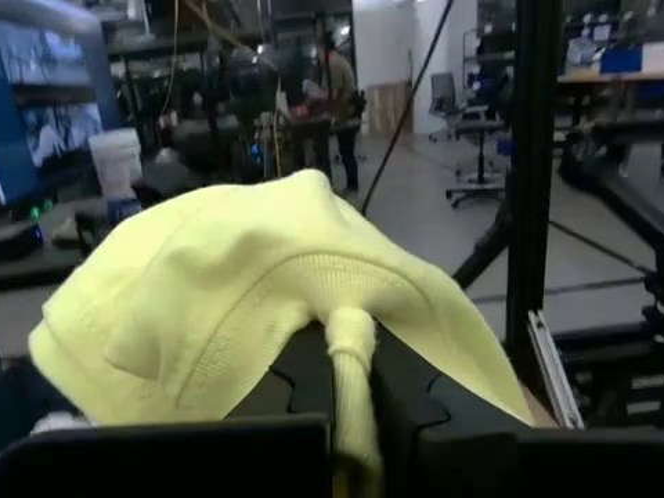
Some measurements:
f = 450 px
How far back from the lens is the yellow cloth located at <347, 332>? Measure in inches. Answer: 3.6 in.
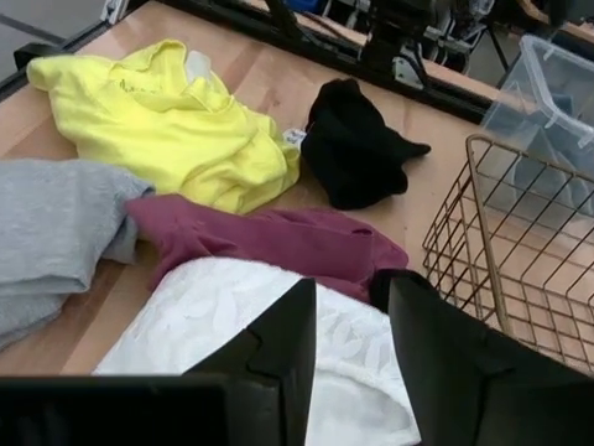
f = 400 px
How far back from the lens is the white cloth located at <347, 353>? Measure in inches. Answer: 9.4 in.
